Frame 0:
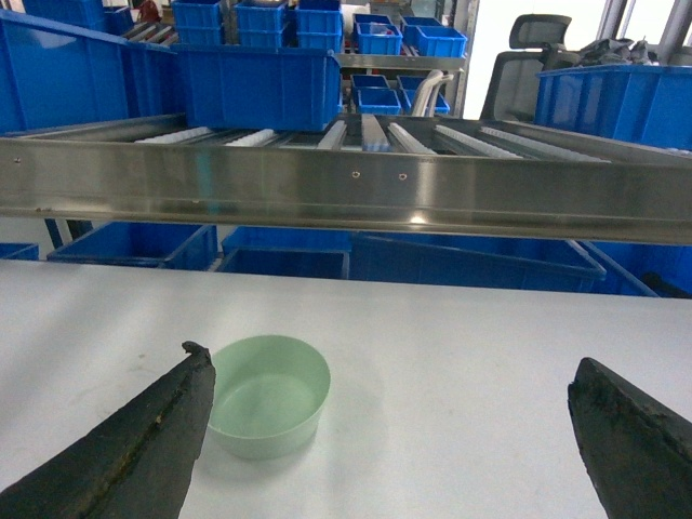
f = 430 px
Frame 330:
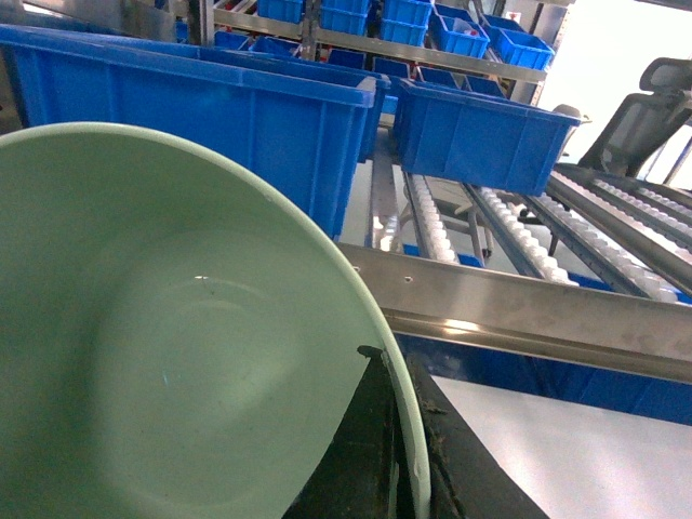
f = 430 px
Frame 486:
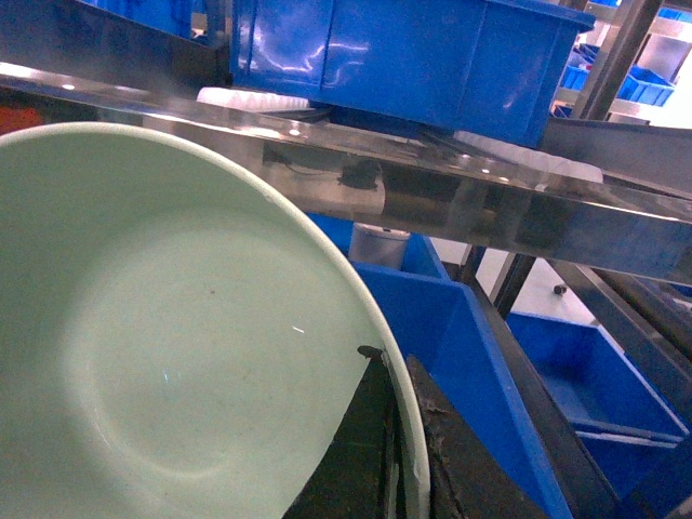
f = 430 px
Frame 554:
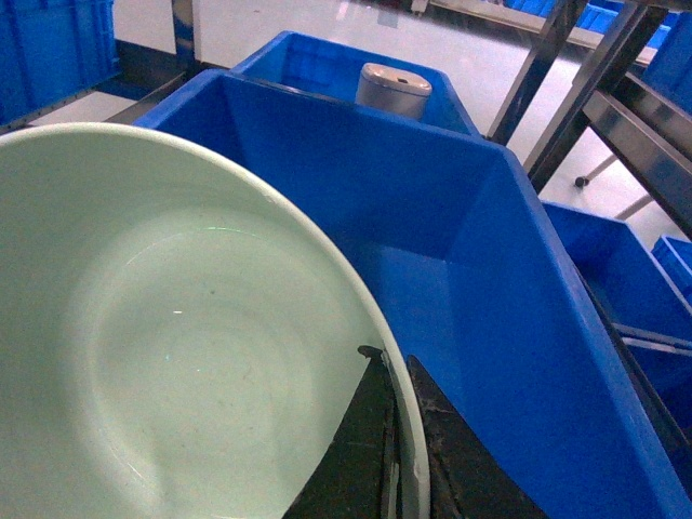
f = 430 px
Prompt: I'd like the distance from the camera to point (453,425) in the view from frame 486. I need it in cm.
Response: 7.4 centimeters

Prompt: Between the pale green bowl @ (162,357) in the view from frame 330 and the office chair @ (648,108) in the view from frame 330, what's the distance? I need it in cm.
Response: 220.6 centimeters

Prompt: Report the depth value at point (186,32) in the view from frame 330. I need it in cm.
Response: 104.7 centimeters

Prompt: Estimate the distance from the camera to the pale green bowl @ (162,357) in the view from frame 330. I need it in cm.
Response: 12.0 centimeters

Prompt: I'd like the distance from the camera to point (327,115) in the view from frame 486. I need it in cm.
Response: 60.9 centimeters

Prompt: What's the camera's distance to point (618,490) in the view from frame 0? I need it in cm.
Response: 8.4 centimeters

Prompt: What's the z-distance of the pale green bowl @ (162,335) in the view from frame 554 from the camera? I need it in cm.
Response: 11.7 centimeters

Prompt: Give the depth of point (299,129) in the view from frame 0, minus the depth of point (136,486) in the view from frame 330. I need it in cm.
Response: 87.5 centimeters

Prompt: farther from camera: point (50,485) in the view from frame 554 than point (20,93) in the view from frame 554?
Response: nope

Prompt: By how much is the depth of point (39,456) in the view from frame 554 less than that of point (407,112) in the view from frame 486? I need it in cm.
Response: 50.9 centimeters

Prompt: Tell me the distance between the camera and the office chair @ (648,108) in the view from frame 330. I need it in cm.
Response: 179.4 centimeters

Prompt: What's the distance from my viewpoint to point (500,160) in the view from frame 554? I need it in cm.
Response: 49.2 centimeters

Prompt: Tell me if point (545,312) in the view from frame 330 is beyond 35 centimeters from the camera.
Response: yep

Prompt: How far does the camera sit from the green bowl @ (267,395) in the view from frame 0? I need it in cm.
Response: 42.0 centimeters

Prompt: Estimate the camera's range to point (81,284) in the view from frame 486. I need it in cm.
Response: 11.3 centimeters

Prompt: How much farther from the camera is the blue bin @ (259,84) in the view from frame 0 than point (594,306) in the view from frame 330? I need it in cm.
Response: 46.7 centimeters

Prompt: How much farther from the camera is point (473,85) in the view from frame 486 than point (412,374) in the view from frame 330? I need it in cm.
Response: 51.6 centimeters

